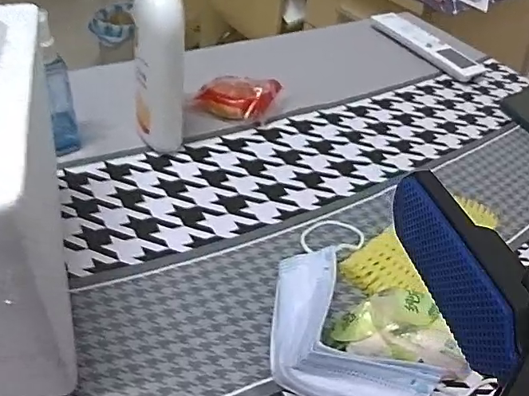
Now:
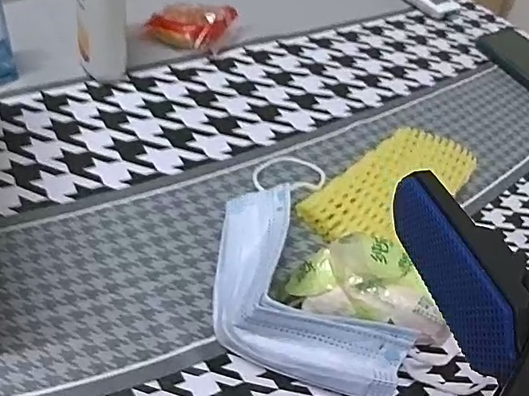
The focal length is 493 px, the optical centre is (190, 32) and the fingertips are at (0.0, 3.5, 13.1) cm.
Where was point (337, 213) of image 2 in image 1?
[375, 270]
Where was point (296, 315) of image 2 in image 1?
[341, 356]
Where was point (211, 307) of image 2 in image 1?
[267, 352]
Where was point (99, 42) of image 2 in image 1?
[159, 118]
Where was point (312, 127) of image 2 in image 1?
[351, 192]
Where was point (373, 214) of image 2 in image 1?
[405, 270]
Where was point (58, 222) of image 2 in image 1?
[130, 282]
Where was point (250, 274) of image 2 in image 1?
[303, 324]
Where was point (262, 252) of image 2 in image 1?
[312, 306]
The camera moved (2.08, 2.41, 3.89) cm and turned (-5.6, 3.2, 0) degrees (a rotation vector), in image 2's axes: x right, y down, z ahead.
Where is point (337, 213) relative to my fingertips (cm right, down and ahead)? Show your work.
Match in image 1: (375, 270)
Lens distortion: too large to triangulate
Estimated depth ~ 25.9 cm
Right of the camera ~ 8.4 cm
Down from the camera ~ 10.4 cm
Offset = (right, down, depth) - fingertips = (8.4, 10.4, 25.9) - (0.0, 3.5, 13.1) = (8.4, 6.9, 12.8) cm
If I closed now, would that point be between the fingertips? no
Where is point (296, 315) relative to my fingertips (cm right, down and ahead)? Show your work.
Match in image 1: (341, 356)
Lens distortion: too large to triangulate
Estimated depth ~ 17.8 cm
Right of the camera ~ 4.4 cm
Down from the camera ~ 11.8 cm
Offset = (right, down, depth) - fingertips = (4.4, 11.8, 17.8) - (0.0, 3.5, 13.1) = (4.4, 8.3, 4.7) cm
If I closed now, would that point be between the fingertips? no
